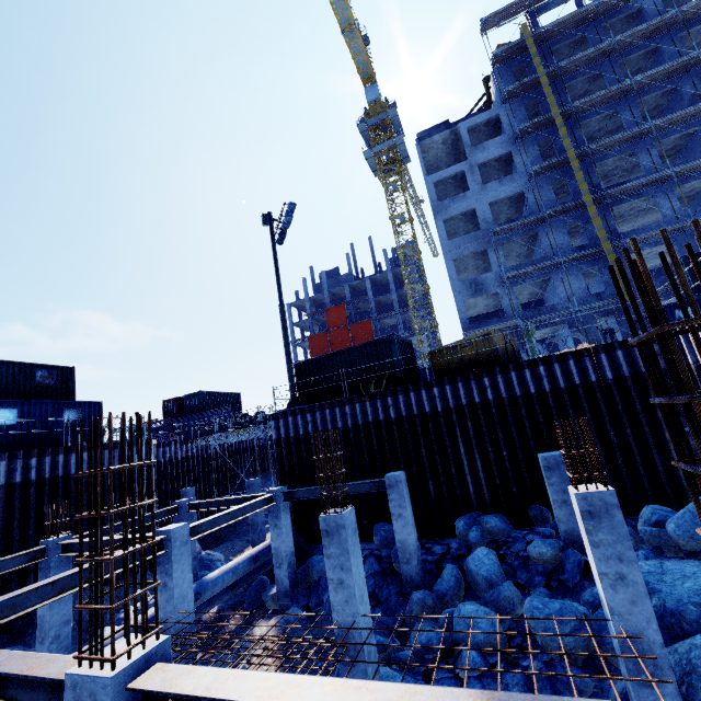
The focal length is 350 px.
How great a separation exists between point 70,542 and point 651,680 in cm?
1397

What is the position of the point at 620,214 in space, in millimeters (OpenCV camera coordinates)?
(22556, -11392, 29281)

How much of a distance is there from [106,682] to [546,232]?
33.6m

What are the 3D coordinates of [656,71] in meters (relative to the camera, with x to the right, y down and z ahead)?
(22.70, -20.67, 25.98)

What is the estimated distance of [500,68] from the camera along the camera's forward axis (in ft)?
105

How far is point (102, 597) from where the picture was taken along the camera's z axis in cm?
323

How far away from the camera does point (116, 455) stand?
58.7 ft

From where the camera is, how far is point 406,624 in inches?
407

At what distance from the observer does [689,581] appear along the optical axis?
22.9ft

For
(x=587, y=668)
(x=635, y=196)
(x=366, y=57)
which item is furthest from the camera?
(x=366, y=57)

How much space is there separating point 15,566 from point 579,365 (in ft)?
62.9

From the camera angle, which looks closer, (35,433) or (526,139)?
(35,433)

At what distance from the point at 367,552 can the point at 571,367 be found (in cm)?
1028

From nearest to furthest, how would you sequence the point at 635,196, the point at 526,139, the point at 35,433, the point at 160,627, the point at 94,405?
1. the point at 160,627
2. the point at 35,433
3. the point at 94,405
4. the point at 635,196
5. the point at 526,139

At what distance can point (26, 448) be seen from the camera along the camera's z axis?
16.6 metres

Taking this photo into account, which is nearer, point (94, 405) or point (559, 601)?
point (559, 601)

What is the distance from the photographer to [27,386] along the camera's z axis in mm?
19312

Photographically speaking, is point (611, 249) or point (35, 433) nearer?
point (35, 433)

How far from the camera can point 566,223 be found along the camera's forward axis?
28047mm

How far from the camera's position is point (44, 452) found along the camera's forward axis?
1516cm

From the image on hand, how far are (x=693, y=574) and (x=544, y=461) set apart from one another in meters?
3.82

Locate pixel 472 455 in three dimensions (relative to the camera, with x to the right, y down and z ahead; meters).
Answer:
(4.76, 4.08, 13.66)

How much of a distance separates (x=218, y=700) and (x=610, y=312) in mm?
31439
